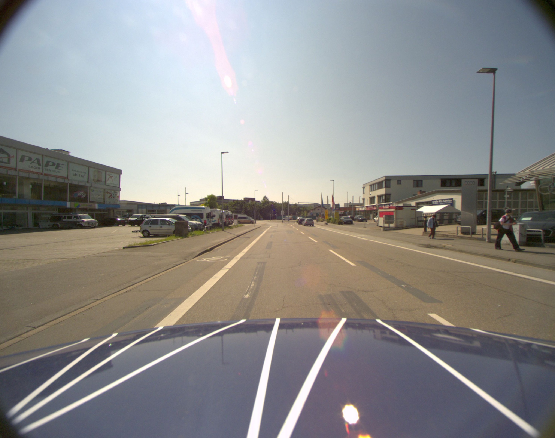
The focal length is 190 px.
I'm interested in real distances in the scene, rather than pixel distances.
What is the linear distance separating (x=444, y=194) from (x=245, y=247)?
32404 mm

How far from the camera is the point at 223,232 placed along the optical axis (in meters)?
21.7

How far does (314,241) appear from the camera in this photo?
42.6ft

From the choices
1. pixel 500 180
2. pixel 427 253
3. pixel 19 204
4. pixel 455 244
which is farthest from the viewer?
pixel 500 180

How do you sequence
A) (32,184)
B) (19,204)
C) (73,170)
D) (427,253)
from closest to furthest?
(427,253), (19,204), (32,184), (73,170)

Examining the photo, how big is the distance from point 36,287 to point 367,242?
14373 millimetres

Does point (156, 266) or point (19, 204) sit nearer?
point (156, 266)

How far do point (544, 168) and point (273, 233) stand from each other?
73.4 feet

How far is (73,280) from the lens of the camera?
5.32m

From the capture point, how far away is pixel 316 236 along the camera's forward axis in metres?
17.1

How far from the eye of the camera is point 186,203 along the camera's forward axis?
52328 mm

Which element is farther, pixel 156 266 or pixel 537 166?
pixel 537 166

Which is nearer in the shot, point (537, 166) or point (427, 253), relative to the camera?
point (427, 253)

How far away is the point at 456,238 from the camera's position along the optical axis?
12575 mm

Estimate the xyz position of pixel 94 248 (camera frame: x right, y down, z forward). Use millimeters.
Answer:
(-10929, 1629, 11568)

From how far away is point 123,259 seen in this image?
7925 millimetres

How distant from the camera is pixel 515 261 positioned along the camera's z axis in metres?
6.98

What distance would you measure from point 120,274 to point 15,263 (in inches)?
240

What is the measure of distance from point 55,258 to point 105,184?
3494 cm

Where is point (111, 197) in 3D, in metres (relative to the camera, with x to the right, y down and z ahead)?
(-31.40, -4.52, 36.70)

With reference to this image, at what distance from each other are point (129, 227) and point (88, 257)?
26897 mm

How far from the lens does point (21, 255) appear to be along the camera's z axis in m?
10.1

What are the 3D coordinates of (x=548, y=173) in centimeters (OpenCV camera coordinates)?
(1908, -339, 1379)
